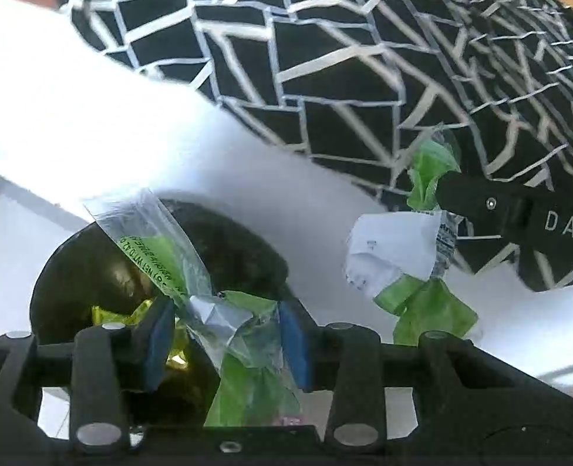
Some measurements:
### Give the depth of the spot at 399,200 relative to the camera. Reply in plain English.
It's about 0.451 metres away.

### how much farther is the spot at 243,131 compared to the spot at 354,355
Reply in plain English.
0.407 metres, approximately.

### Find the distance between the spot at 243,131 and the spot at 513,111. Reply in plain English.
The distance is about 0.302 metres.

